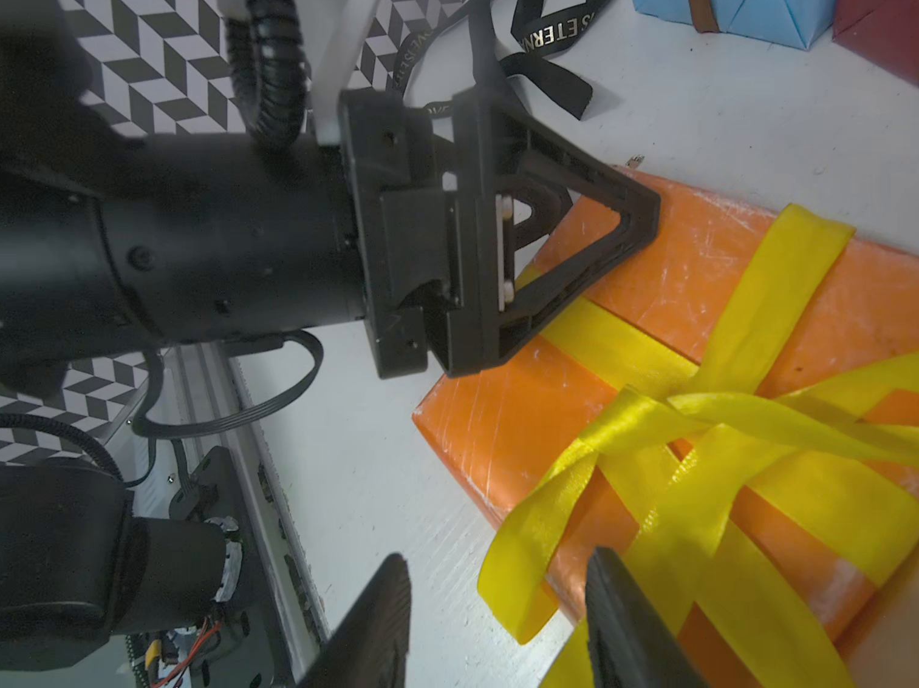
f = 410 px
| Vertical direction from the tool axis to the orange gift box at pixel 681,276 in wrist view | up |
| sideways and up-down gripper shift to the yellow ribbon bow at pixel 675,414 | right: 5 cm / up: 2 cm |
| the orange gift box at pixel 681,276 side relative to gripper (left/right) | right |
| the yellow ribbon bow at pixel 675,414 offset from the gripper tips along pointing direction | 3 cm |
